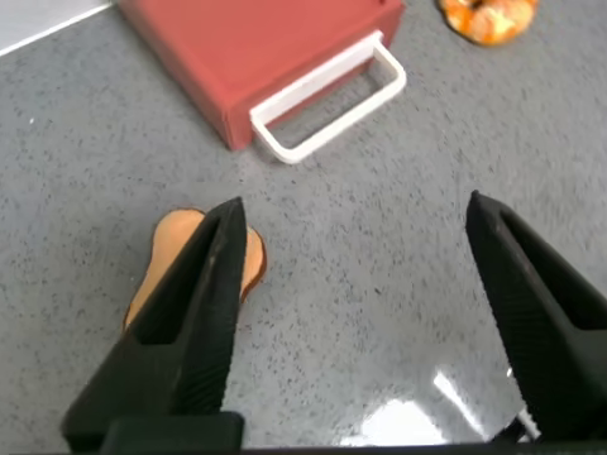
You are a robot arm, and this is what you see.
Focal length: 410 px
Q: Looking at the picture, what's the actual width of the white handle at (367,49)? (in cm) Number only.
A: 6
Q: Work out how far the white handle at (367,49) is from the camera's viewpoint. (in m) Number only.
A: 0.38
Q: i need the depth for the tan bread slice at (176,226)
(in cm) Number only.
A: 34
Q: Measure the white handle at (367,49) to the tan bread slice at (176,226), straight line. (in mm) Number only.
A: 237
